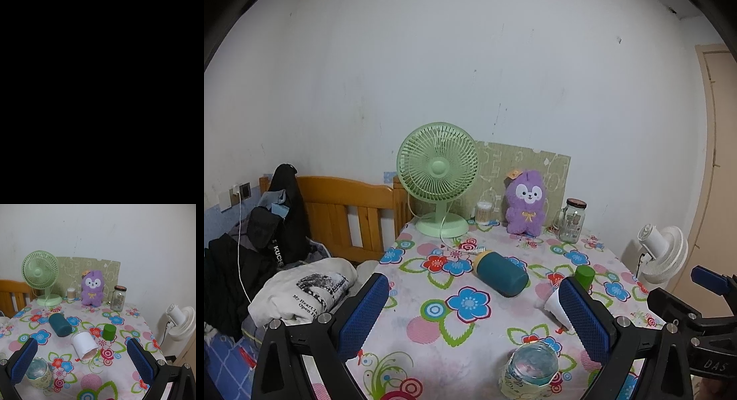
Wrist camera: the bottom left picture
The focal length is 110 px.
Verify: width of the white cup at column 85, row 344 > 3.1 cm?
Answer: Yes
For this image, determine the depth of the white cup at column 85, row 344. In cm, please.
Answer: Approximately 30 cm
